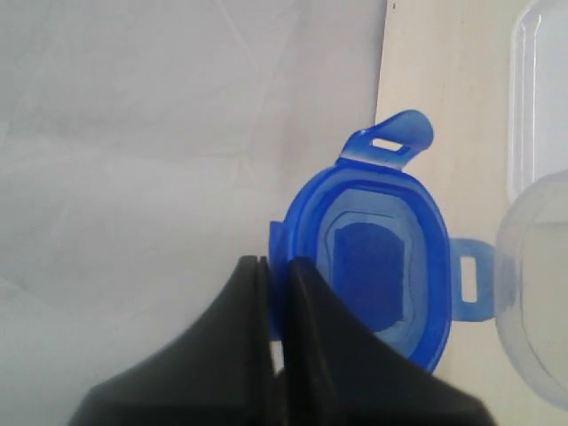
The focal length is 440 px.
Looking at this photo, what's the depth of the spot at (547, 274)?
Approx. 33.1 centimetres
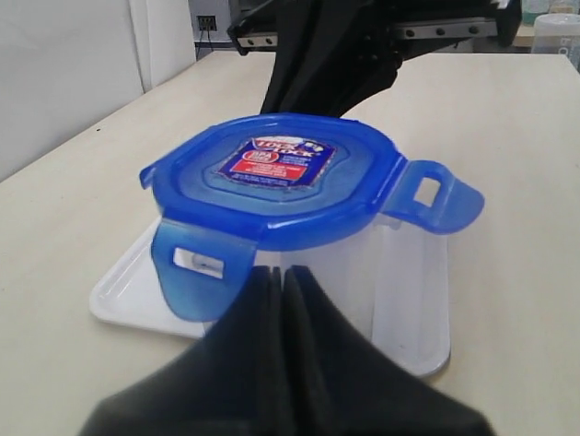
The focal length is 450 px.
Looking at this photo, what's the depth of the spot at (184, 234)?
Approx. 13.6 centimetres
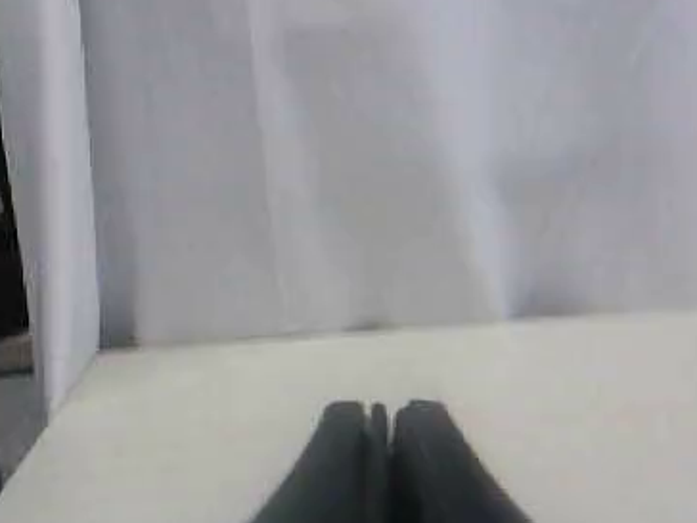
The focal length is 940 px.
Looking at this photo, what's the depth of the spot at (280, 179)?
Approx. 69.0 centimetres
